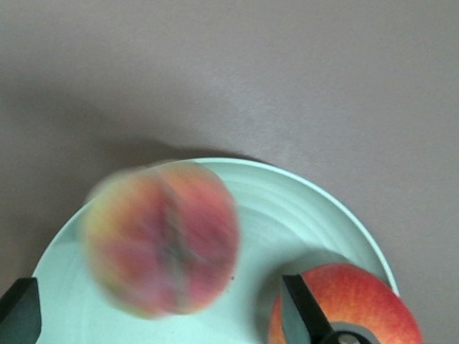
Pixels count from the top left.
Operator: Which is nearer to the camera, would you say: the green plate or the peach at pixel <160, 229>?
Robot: the peach
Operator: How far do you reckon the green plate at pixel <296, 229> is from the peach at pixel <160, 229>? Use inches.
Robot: approximately 3.9 inches
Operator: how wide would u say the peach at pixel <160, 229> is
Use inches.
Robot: approximately 3.2 inches
